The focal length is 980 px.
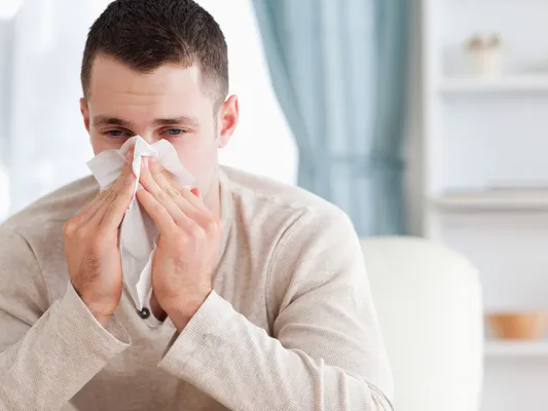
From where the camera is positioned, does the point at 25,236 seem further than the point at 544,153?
No

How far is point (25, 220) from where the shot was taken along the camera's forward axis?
177cm

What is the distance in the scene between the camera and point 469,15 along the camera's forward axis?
343 cm

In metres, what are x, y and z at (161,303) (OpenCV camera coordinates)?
(-0.17, 0.15, 1.48)

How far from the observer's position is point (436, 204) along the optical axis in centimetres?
326

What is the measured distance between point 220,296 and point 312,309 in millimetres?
159

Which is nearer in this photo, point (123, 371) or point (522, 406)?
point (123, 371)

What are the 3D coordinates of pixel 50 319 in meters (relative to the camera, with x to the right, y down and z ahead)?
(-0.34, 0.17, 1.50)

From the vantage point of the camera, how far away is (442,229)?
3.40 metres

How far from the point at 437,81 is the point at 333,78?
14.0 inches

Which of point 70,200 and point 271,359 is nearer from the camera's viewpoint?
point 271,359

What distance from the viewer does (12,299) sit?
1692 millimetres

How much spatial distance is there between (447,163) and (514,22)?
1.77 feet

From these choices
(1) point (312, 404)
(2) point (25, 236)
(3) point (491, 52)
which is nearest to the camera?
(1) point (312, 404)

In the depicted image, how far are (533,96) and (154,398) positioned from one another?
2.11m

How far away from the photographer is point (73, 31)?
3.43m

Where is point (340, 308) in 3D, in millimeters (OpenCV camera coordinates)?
(109, 168, 1600)

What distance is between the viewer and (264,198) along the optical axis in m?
1.81

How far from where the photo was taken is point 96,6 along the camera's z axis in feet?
11.3

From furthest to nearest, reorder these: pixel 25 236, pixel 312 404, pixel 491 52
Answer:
1. pixel 491 52
2. pixel 25 236
3. pixel 312 404

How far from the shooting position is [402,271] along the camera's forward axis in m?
1.93

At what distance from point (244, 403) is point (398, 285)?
56 cm

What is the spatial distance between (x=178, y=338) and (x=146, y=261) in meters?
0.16
